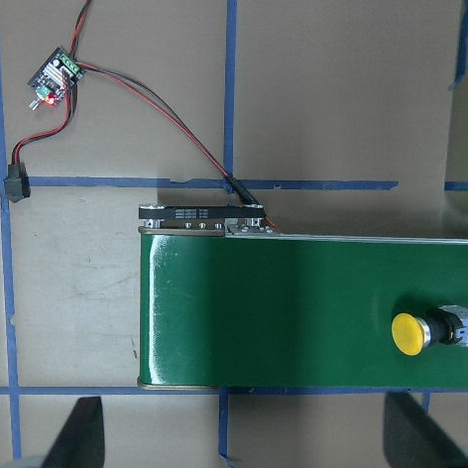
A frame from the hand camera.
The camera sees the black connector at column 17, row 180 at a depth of 472 millimeters.
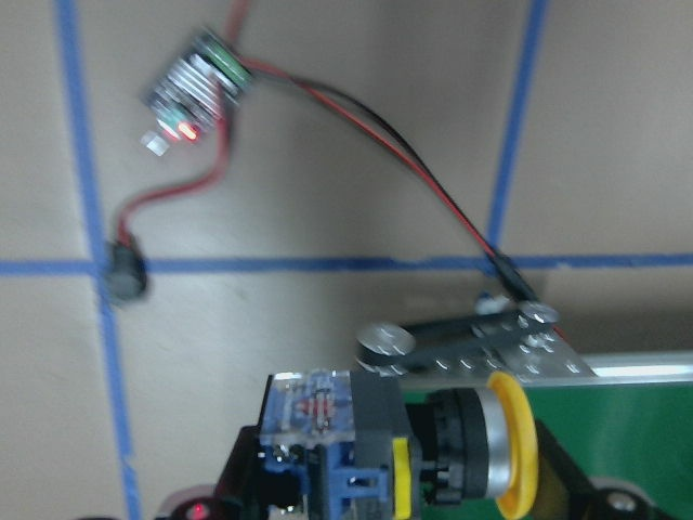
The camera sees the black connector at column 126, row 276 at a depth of 288 millimeters.
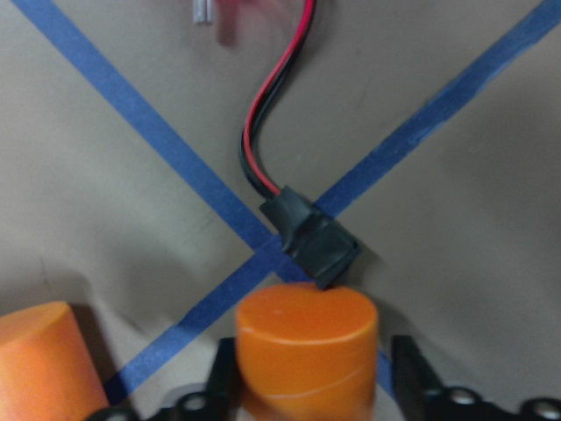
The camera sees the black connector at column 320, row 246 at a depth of 141 millimeters.
